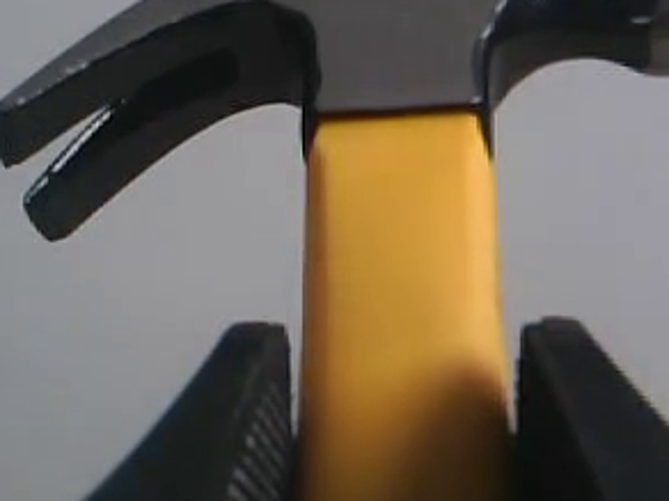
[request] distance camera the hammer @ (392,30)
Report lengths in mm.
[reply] The depth is 126 millimeters.
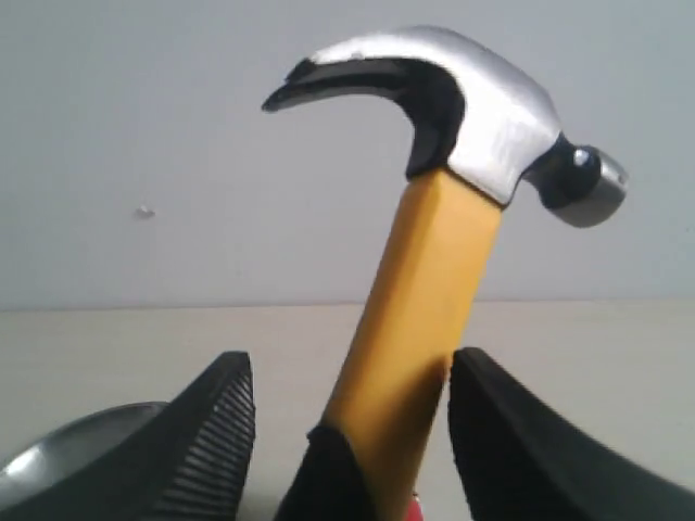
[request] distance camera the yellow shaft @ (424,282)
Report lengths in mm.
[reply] The depth is 114 millimeters.
